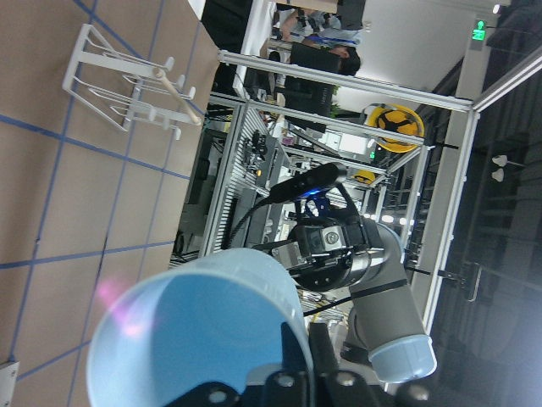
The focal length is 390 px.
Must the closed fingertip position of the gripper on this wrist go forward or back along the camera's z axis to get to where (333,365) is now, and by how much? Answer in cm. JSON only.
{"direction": "back", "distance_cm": 3.7}

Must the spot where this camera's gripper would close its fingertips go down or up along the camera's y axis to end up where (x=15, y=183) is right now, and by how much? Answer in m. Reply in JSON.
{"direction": "up", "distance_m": 0.090}

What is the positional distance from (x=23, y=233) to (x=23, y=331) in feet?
0.613

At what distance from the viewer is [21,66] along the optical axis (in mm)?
550

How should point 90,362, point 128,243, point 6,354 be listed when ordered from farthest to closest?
point 128,243 > point 6,354 > point 90,362

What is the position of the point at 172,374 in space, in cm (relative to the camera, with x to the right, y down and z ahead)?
(-4.7, 7.8, 18.2)

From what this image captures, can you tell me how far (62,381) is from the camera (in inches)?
32.64

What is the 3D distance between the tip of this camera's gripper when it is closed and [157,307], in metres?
0.071

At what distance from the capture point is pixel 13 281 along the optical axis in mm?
634

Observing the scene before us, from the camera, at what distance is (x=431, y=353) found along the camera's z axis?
454 millimetres

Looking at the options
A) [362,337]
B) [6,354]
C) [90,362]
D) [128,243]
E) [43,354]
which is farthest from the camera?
[128,243]

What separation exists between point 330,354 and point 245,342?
82mm

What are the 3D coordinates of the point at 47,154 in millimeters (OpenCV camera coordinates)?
(-366, -81, 634)

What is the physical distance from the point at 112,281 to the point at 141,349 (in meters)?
0.812

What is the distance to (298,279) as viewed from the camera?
1.336 feet

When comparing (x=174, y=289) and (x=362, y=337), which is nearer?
(x=174, y=289)

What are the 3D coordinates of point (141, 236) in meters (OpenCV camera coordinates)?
(-0.332, 0.080, 0.986)

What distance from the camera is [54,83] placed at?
61.2 cm

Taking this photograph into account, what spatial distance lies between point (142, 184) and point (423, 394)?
0.909 metres

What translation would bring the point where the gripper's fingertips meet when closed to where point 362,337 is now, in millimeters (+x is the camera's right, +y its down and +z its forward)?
(98, 106, 323)

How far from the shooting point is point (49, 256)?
698 millimetres

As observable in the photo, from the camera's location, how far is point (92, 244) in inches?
31.88

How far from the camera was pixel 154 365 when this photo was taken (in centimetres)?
17.7

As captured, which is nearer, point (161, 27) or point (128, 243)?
point (161, 27)

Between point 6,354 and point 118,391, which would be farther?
point 6,354

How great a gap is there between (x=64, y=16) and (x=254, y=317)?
609mm

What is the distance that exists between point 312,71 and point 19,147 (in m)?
1.068
